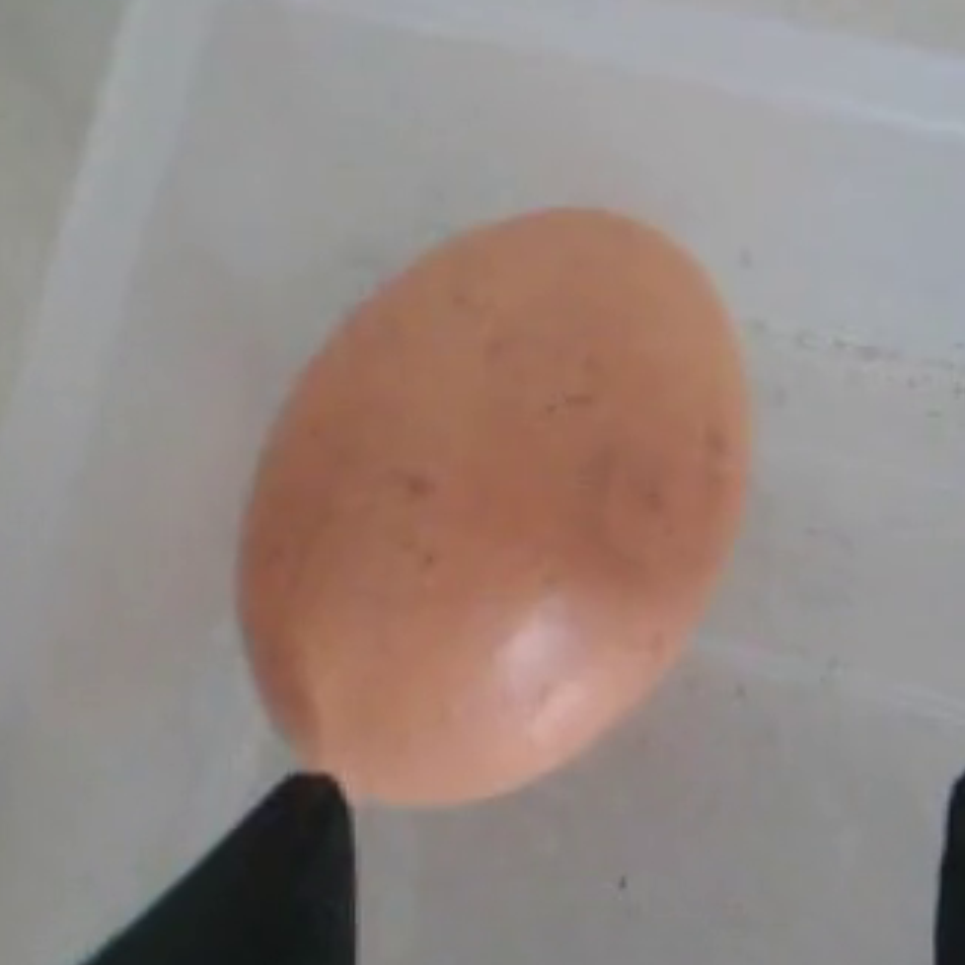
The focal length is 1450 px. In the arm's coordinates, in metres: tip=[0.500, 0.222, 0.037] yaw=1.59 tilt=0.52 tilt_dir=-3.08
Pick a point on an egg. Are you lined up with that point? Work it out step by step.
Egg: pixel (501, 478)
Going straight down, the gripper lands at: (659, 837)
Offset right in the image ~ -0.013 m
Offset up in the image ~ 0.031 m
Image right, in the arm's axes = (cos(yaw), sin(yaw)) = (cos(1.59), sin(1.59)) = (-0.019, 1.000)
Image up, in the arm's axes = (-sin(yaw), cos(yaw)) = (-1.000, -0.019)
Move = offset right * image right + offset up * image up = -0.013 * (-0.019, 1.000) + 0.031 * (-1.000, -0.019) = (-0.031, -0.014) m
Goal = tip + move = (0.500, 0.222) + (-0.031, -0.014) = (0.469, 0.208) m
Distance to move = sqrt((-0.031)**2 + (-0.014)**2) = 0.034 m
Lined up (within 0.02 m)? 0.034 >= 0.02, so no
